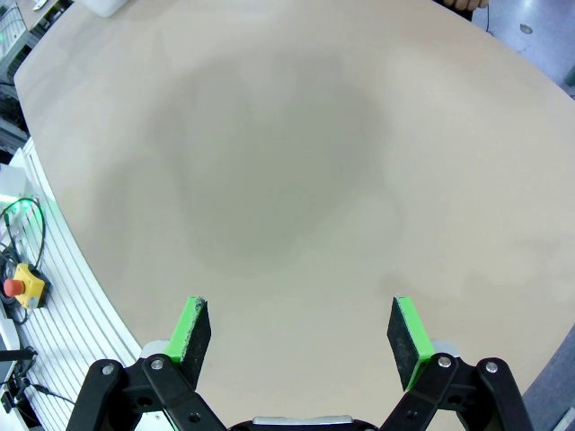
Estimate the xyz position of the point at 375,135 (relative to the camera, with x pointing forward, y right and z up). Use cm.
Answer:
(33.4, 9.1, 9.5)

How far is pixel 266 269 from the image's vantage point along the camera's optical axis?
33.1 centimetres

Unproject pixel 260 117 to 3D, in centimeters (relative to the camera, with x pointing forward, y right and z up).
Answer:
(36.9, -3.4, 12.6)

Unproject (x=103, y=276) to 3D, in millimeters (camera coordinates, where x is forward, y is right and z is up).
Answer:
(378, -246, -69)

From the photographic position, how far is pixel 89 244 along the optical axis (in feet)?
1.29

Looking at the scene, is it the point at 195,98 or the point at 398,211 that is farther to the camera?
the point at 195,98

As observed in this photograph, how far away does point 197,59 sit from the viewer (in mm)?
415

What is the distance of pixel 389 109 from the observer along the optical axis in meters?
0.34

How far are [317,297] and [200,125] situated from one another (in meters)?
0.25

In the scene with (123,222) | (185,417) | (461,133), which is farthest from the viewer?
(123,222)

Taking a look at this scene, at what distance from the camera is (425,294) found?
291mm

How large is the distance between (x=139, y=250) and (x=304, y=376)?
0.797 ft

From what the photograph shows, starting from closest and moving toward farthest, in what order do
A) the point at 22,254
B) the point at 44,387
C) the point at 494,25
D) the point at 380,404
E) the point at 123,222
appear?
the point at 380,404
the point at 123,222
the point at 44,387
the point at 22,254
the point at 494,25

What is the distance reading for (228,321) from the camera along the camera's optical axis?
0.33 meters

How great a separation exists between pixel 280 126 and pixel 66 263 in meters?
0.56

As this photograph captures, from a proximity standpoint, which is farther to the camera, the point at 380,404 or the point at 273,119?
the point at 273,119

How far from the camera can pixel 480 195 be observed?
0.30 metres

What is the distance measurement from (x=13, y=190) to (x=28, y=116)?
0.767ft

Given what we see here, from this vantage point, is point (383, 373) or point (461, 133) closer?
point (383, 373)

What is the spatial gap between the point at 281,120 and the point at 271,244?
0.14 meters

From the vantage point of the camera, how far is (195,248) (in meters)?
0.35

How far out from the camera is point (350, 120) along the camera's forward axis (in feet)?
1.13

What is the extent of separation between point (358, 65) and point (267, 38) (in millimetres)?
135
